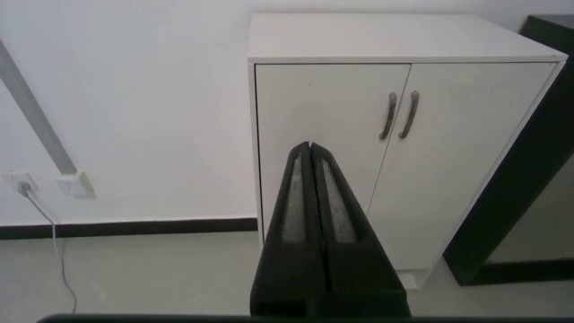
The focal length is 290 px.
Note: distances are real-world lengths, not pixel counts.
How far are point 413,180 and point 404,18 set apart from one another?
1.185 ft

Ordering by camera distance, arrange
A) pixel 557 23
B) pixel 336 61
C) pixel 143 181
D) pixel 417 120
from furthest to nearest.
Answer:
pixel 143 181
pixel 557 23
pixel 417 120
pixel 336 61

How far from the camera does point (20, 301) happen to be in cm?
95.2

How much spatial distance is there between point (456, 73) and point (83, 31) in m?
0.776

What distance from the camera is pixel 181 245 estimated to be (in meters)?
1.094

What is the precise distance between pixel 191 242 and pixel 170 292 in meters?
0.184

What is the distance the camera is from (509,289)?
3.386ft

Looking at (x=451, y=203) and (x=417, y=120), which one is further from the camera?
(x=451, y=203)

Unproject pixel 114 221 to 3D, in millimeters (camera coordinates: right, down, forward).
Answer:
(-622, 204, 1073)

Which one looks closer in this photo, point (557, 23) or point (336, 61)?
point (336, 61)

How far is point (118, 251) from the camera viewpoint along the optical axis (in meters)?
1.070

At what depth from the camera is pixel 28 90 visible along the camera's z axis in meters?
0.740

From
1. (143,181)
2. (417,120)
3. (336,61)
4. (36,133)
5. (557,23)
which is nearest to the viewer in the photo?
(336,61)

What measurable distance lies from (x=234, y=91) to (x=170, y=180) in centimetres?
39.2

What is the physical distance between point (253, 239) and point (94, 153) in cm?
59.8

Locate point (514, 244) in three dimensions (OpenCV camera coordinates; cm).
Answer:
(69.1, 23.8, 87.8)

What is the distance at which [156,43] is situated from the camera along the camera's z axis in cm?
69.1

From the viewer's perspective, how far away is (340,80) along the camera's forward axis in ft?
1.556

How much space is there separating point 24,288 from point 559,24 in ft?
5.432

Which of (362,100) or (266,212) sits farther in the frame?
(266,212)

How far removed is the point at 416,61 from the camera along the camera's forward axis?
0.466m

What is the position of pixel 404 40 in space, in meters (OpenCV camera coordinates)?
(0.211, -0.221, 0.520)

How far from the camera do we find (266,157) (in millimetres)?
557
